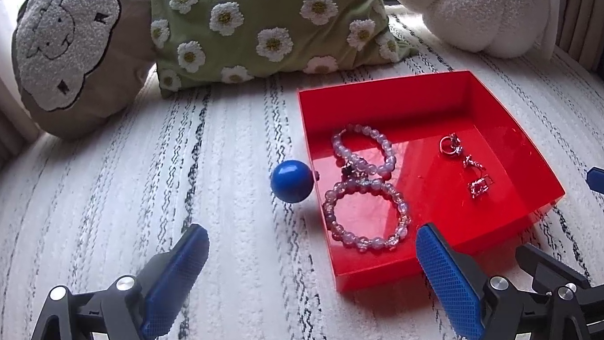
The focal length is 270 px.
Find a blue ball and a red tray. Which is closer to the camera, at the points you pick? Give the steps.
Blue ball: at (291, 179), depth ≈ 20.4 cm
Red tray: at (419, 109), depth ≈ 29.0 cm
Comparison: 20.4 < 29.0
Closer to the camera: blue ball
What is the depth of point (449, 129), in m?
0.278
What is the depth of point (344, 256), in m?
0.200
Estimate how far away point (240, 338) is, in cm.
16.4
